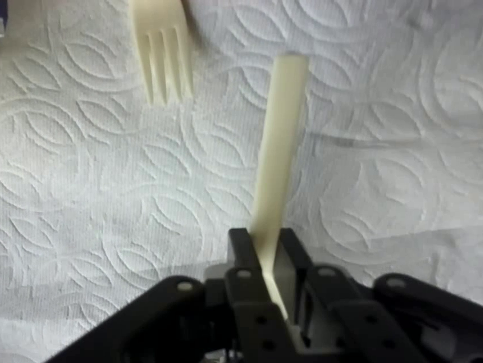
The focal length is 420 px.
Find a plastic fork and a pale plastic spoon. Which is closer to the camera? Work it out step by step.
Plastic fork: pixel (165, 56), depth: about 18.9 cm
Pale plastic spoon: pixel (279, 142), depth: about 14.6 cm
Compare the depths: 14.6 < 18.9
Answer: pale plastic spoon
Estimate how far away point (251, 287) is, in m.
0.122
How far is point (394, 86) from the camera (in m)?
0.182
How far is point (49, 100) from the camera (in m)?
0.203
